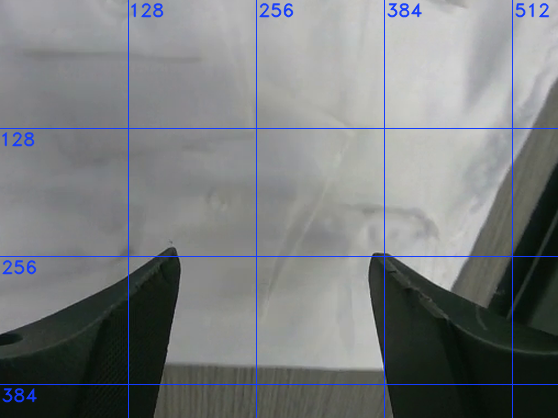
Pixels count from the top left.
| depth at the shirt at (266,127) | 16.0cm. |
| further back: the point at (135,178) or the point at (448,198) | The point at (448,198). |
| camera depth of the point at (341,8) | 14.3cm. |
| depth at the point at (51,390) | 6.6cm. |
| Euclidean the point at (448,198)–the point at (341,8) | 9.4cm. |
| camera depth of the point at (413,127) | 16.9cm. |
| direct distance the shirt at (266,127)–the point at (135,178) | 5.3cm. |
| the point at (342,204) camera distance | 18.2cm. |
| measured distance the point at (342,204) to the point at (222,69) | 7.3cm. |
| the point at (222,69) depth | 14.7cm. |
